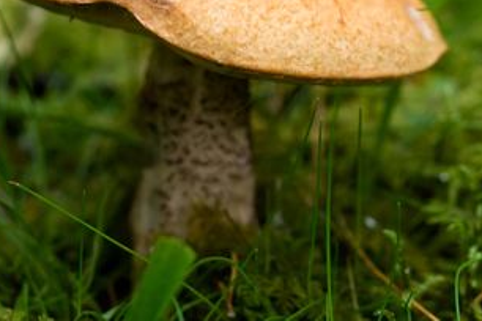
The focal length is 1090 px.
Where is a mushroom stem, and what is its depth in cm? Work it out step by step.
Location: (194, 156)
Endpoints: (188, 60), (199, 249)
Size in the image = sqrt((199 - 188)^2 + (249 - 60)^2) = 189 px
Actual size: about 4.8 cm
Distance from the camera = focal length * actual size / size in the image = 1090 * 4.8 / 189 = 27.7 cm
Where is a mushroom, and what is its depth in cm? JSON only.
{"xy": [213, 18], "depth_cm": 22.0}
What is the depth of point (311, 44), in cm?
22.4
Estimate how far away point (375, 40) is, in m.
0.23
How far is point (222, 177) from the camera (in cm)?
27.9
